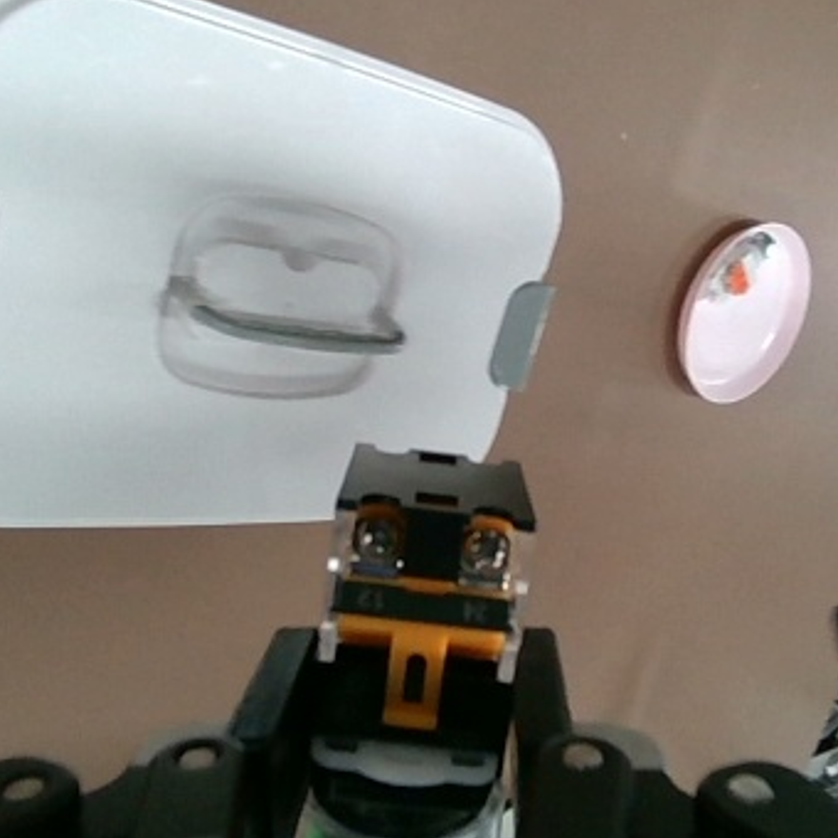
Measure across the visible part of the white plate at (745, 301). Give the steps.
Real size: about 18.2 cm
Edges: (701, 396), (786, 227)
Size in the image = sqrt((786 - 701)^2 + (396 - 227)^2) = 189 px
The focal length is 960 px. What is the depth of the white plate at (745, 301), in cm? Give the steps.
Depth = focal length * real size / size in the image = 960 * 18.2 / 189 = 92.4 cm
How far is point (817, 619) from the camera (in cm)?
131.2
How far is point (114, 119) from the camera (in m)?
0.381
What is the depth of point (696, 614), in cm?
110.0
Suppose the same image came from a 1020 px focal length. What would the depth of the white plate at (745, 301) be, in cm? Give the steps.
Depth = focal length * real size / size in the image = 1020 * 18.2 / 189 = 98.2 cm
